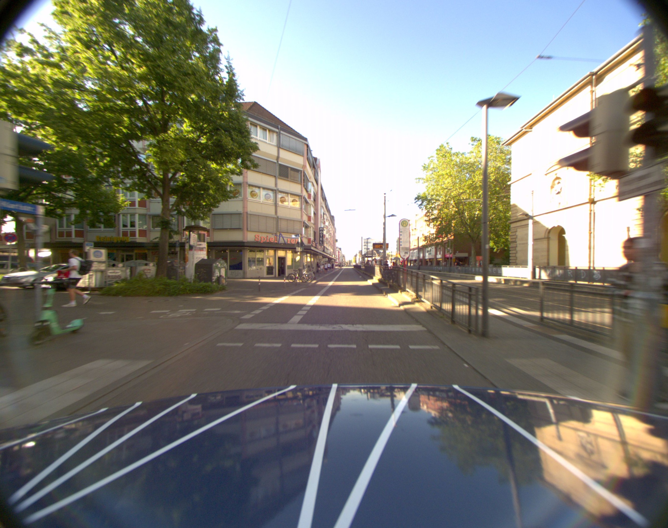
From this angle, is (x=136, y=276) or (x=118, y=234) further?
(x=118, y=234)

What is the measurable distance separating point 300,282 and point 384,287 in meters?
8.37

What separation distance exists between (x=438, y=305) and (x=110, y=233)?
31.3m

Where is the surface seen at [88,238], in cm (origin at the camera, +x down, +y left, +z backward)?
(-287, 2529, -2401)

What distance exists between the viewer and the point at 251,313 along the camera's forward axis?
7821mm

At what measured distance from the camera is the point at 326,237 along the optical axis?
52848 millimetres

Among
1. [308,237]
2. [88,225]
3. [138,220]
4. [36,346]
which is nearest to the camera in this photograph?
[36,346]

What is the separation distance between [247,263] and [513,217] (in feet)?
98.3

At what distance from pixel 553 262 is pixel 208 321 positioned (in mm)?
28497

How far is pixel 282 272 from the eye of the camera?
27264 millimetres

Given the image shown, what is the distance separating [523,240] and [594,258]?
25.5 feet

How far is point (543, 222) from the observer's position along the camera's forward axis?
22.5 meters

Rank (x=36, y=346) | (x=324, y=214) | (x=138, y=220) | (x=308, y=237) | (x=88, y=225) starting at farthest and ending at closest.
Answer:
(x=324, y=214), (x=308, y=237), (x=138, y=220), (x=88, y=225), (x=36, y=346)

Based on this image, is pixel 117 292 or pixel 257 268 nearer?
pixel 117 292

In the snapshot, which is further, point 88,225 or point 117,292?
point 88,225

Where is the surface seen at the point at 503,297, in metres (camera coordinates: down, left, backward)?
(1.34, -7.23, -10.06)

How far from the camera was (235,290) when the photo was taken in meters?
14.1

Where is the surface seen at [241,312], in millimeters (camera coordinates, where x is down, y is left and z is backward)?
(1565, 3191, -7962)

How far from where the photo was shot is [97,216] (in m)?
20.1

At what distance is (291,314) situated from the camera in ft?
24.8

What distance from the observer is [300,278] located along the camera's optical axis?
1889 centimetres

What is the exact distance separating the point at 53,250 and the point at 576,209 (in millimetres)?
49387

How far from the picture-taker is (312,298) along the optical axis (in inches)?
438
